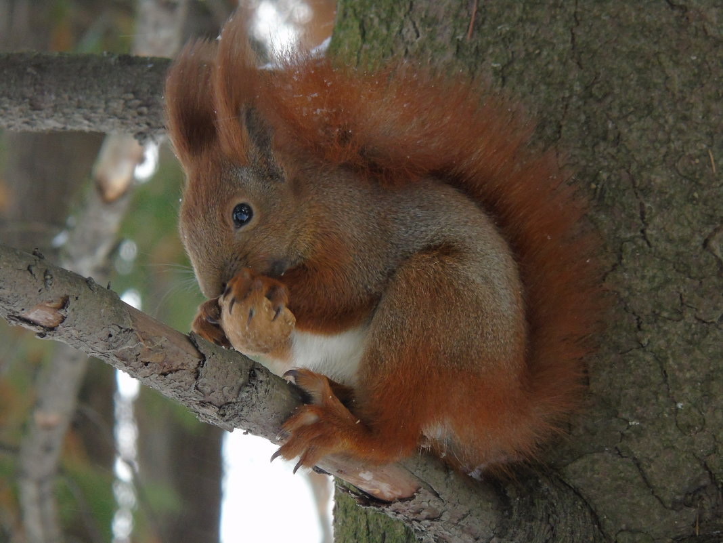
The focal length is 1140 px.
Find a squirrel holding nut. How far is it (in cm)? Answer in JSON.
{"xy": [382, 253], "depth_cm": 48.6}
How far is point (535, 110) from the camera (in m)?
0.48
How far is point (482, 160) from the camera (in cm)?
47.6
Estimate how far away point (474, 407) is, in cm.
44.8
